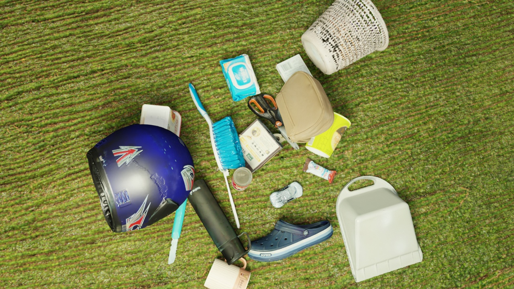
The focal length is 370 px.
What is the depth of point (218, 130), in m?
1.05
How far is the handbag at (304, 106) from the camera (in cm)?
105.8
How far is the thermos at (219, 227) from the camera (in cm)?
102.5
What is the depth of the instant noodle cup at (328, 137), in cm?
110.7
